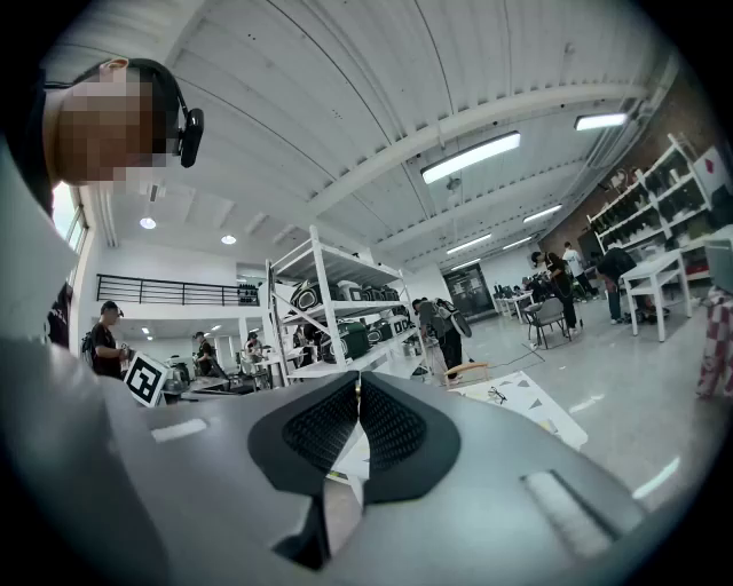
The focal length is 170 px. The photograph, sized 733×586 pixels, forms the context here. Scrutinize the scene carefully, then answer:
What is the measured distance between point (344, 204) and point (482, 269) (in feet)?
14.41

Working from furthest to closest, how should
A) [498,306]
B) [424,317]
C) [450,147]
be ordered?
[498,306] → [424,317] → [450,147]

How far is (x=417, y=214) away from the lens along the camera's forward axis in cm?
297.7

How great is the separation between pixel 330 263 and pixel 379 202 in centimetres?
153.4

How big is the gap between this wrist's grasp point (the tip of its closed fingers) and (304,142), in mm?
1893

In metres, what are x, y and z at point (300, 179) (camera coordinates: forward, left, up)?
(1.652, 0.719, 1.216)

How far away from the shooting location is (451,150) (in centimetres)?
163.0

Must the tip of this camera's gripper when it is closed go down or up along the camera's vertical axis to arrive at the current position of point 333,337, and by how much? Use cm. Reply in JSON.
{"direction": "down", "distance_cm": 22.7}

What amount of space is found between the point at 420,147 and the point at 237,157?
5.706ft

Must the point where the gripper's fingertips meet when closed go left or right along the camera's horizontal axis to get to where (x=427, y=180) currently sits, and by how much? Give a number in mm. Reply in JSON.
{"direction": "right", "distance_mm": 675}

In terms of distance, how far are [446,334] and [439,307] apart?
0.43m

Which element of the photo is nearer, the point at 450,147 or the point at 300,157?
the point at 300,157

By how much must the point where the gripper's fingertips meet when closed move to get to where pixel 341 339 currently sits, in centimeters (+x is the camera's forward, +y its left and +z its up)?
(109.1, 16.4, -30.8)

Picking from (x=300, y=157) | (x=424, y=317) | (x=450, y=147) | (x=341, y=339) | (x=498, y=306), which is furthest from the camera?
(x=498, y=306)

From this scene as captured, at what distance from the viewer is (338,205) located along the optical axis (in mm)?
2262

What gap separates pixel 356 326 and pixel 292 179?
1.70 metres

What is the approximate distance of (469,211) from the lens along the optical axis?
9.340 ft

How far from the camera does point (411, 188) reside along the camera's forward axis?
2246 mm

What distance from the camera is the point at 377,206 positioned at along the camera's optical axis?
98.29 inches

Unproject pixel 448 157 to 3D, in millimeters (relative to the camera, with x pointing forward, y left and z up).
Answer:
(1377, -824, 1316)

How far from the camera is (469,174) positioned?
6.857ft

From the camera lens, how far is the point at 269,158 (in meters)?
1.29

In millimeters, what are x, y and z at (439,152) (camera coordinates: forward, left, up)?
(1659, -881, 1637)

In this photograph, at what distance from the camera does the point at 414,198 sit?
2481 millimetres

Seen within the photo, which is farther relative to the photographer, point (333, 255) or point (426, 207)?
point (426, 207)

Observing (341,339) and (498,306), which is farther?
(498,306)

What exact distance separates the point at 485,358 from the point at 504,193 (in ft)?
10.16
